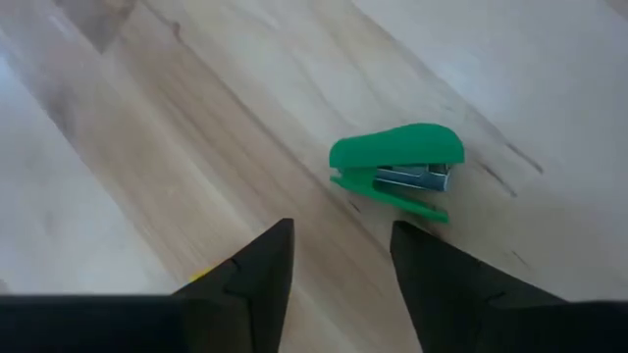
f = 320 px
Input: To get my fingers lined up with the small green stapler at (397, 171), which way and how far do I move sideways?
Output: Close to 1.5 cm right.
